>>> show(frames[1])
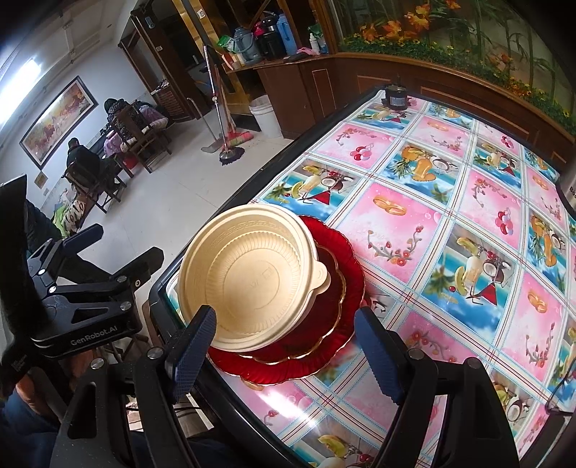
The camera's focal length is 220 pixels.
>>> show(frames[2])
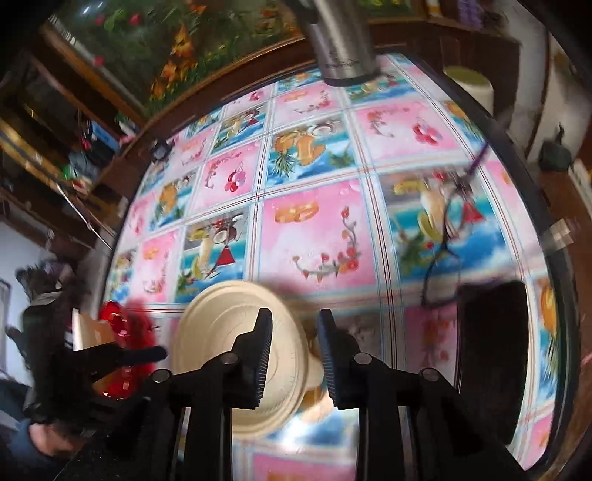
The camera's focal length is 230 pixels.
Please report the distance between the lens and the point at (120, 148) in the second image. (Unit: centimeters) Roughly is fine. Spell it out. one hundred eight centimetres
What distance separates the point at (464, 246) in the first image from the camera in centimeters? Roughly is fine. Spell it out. twenty-three centimetres
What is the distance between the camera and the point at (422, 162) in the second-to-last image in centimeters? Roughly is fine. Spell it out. thirty-one centimetres
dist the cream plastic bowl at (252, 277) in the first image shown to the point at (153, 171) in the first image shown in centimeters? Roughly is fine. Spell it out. two hundred ninety-four centimetres
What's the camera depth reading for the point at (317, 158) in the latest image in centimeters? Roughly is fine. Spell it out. twenty-eight centimetres
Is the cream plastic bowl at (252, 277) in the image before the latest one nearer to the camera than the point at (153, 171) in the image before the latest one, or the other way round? the cream plastic bowl at (252, 277) in the image before the latest one
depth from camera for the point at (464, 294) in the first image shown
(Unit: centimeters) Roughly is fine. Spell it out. twenty centimetres
